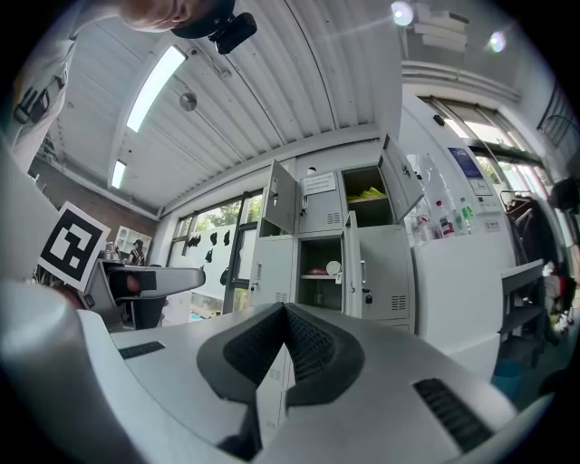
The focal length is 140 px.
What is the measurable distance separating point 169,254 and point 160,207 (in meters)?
1.477

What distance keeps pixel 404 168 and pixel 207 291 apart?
2.572 meters

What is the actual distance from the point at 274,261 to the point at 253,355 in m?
0.756

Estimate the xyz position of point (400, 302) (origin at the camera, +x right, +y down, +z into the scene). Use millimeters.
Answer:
(511, 301, 474)

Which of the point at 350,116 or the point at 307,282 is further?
the point at 350,116

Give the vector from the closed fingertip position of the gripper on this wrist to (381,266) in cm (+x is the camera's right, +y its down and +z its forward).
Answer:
(46.0, 9.6, 45.8)

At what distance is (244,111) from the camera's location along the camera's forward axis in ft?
4.134

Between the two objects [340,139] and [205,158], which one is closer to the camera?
[340,139]

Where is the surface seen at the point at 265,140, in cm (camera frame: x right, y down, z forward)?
(-30.1, -133.4, 166.7)

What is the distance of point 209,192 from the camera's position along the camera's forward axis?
2368mm

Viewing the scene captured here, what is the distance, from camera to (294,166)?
5.484 feet

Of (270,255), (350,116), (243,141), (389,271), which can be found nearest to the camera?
(389,271)

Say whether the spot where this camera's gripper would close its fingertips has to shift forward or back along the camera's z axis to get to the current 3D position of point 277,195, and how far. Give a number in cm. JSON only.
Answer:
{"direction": "forward", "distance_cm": 59.3}

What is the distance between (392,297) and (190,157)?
2.890 metres

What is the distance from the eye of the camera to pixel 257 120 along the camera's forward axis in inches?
54.45

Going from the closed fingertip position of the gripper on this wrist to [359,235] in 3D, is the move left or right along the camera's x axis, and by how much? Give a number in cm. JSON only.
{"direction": "right", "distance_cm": 38.5}

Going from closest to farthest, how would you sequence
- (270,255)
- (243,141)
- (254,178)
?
(270,255)
(243,141)
(254,178)

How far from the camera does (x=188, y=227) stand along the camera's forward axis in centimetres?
288.6

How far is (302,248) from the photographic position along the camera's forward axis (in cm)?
81.9

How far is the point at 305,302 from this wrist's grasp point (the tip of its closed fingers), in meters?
0.814

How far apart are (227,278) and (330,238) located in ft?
5.110

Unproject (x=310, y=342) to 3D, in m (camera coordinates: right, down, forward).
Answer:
(0.015, 0.068, 0.073)

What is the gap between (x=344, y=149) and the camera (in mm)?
1466

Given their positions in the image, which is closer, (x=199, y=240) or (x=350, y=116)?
(x=350, y=116)

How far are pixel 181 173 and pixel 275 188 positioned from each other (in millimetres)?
2562

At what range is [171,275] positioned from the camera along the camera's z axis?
0.402 ft

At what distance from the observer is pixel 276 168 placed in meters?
0.779
